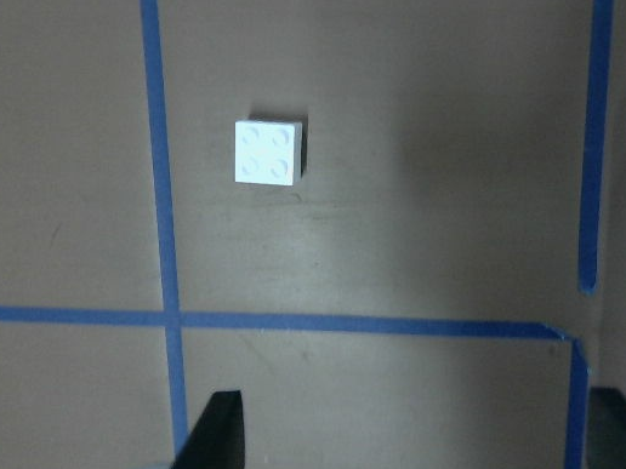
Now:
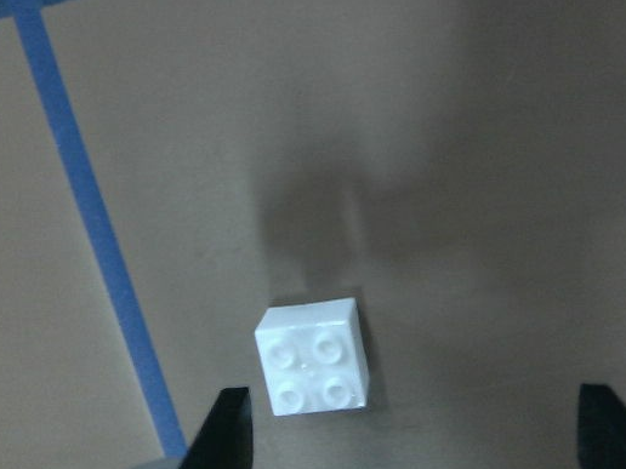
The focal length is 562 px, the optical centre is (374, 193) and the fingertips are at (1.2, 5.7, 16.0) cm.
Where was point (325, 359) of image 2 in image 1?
[275, 148]
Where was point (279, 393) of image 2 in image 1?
[241, 165]
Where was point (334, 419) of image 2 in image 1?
[270, 192]
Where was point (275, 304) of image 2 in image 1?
[252, 117]
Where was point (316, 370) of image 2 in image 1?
[267, 156]
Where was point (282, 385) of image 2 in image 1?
[244, 160]
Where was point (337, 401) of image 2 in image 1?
[275, 178]
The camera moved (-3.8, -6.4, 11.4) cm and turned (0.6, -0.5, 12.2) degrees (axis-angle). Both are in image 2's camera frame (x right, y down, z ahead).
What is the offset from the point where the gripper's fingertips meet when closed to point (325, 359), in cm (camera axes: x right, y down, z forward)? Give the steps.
Match in image 1: (275, 148)
Lens distortion: small
Without the rotation = (275, 148) rotated by (-0.6, 0.5, -12.2) degrees = (273, 175)
Shift in y = 175 - 359 = -184 px
Pixels from centre = 175 - 193 = -18 px
Depth = (focal length × move down - pixels from centre × move ahead) / shift = (562 × (-6.4) - (-18) × 11.4) / (-184) = (-3596.8 - (-205.2)) / (-184) = -3391.6 / (-184) = 18.4 cm
Right of the camera = (x - centre x) × depth / focal length = (325 - 374) × 18.4 / 562 = -1.6 cm
Down from the camera = (y - centre y) × depth / focal length = (359 - 193) × 18.4 / 562 = 5.4 cm
Offset = (right, down, depth) - fingertips = (-1.6, 5.4, 18.4) - (1.2, 5.7, 16.0) = (-2.8, -0.3, 2.4) cm
Is that point where the fingertips would close? no
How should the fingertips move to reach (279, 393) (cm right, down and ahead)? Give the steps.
Match in image 1: (241, 165)
Lens distortion: small
Without the rotation = (241, 165) rotated by (-0.6, 0.5, -12.2) degrees = (244, 199)
Shift in y = 199 - 393 = -194 px
Pixels from centre = 199 - 193 = 6 px
Depth = (focal length × move down - pixels from centre × move ahead) / shift = (562 × (-6.4) - 6 × 11.4) / (-194) = (-3596.8 - 68.4) / (-194) = -3665.2 / (-194) = 18.9 cm
Right of the camera = (x - centre x) × depth / focal length = (279 - 374) × 18.9 / 562 = -3.2 cm
Down from the camera = (y - centre y) × depth / focal length = (393 - 193) × 18.9 / 562 = 6.7 cm
Offset = (right, down, depth) - fingertips = (-3.2, 6.7, 18.9) - (1.2, 5.7, 16.0) = (-4.4, 1.0, 2.9) cm
Is that point where the fingertips would close? no
